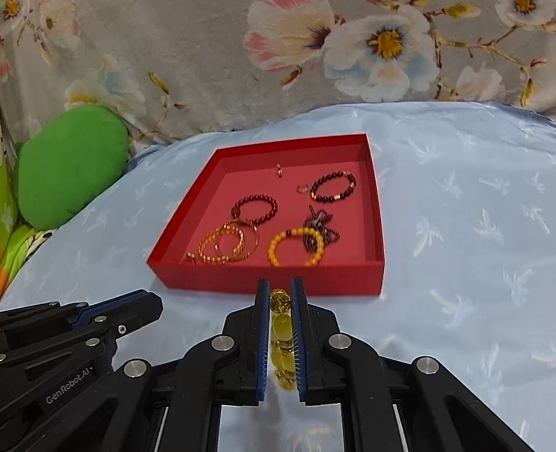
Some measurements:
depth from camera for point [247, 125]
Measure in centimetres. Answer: 61 cm.
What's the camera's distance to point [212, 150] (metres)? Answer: 0.53 m.
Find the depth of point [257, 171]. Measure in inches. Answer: 18 in.
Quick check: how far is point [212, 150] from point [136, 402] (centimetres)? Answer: 52 cm.
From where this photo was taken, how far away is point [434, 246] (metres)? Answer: 0.27 m.
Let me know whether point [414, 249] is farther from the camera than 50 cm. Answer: No.
